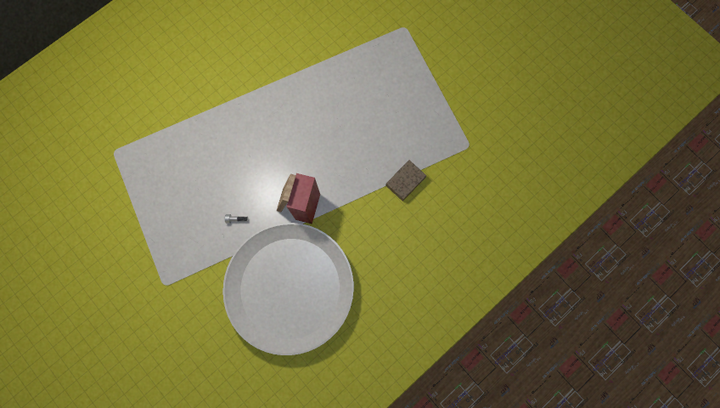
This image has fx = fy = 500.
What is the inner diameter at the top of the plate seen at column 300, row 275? approx. 0.238 meters
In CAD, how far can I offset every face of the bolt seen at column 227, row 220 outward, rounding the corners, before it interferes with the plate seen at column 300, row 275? approx. 0.041 meters
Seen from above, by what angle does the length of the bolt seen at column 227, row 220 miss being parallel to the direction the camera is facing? approx. 89°
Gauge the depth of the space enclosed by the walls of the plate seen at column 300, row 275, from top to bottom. approx. 0.025 meters
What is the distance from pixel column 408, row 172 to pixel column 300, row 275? approx. 0.293 meters
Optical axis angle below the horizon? approx. 78°
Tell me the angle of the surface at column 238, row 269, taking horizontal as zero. approx. 44°
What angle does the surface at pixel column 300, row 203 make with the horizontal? approx. 0°
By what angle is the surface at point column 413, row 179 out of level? approx. 1°
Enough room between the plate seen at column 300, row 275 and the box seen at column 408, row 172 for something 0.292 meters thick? no
